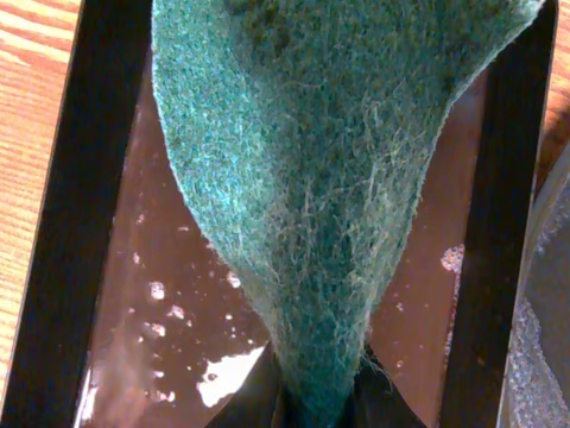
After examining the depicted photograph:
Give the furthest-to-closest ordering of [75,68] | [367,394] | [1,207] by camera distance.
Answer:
1. [1,207]
2. [75,68]
3. [367,394]

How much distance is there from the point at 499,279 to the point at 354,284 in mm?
125

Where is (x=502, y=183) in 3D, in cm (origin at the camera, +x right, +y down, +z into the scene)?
(9.9, -1.4, 16.8)

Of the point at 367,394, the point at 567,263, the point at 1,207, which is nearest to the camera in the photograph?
the point at 367,394

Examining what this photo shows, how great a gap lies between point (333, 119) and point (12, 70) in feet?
0.677

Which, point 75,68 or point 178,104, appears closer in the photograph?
point 178,104

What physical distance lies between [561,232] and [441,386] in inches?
3.75

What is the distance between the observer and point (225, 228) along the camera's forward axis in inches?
2.92

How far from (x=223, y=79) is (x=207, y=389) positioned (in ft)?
0.531

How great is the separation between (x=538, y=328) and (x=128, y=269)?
0.655ft

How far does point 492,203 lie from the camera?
172 millimetres

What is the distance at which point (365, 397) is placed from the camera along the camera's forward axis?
2.42 inches

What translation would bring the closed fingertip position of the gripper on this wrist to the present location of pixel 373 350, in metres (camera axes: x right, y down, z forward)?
(0.035, 0.032, 0.087)

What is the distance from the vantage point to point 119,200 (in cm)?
19.2

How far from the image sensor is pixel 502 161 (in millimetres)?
170

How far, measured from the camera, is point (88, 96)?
16.4 centimetres

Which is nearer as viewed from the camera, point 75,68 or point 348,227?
point 348,227

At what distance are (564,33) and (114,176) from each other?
0.235m

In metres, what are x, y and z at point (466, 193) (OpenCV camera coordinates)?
(0.089, -0.010, 0.182)

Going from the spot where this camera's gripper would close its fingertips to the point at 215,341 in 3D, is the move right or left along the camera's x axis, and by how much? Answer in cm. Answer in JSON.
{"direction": "left", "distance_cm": 4.0}

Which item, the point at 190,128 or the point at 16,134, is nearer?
the point at 190,128

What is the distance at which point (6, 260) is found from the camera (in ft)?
0.648

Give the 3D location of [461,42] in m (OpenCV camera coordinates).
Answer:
(0.031, -0.030, 0.064)

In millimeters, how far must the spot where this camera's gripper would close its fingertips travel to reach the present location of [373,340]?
98

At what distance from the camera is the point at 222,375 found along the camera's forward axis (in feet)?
0.612

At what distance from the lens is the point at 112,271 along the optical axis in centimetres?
19.1

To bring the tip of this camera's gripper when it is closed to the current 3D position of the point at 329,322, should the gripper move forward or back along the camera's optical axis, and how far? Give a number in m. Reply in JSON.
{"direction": "back", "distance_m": 0.028}
